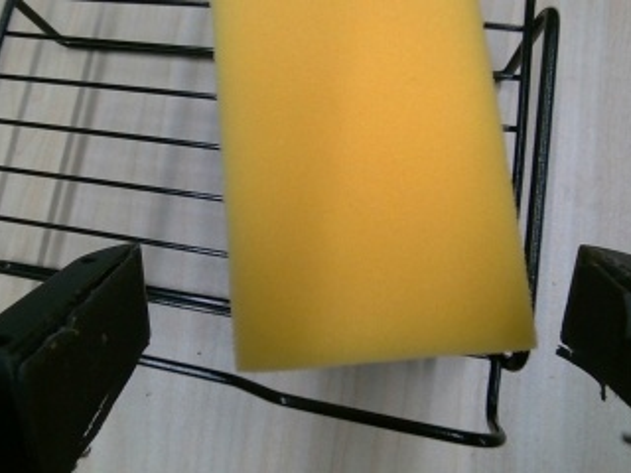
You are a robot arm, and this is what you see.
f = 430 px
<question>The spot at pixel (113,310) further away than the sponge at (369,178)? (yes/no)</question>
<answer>no</answer>
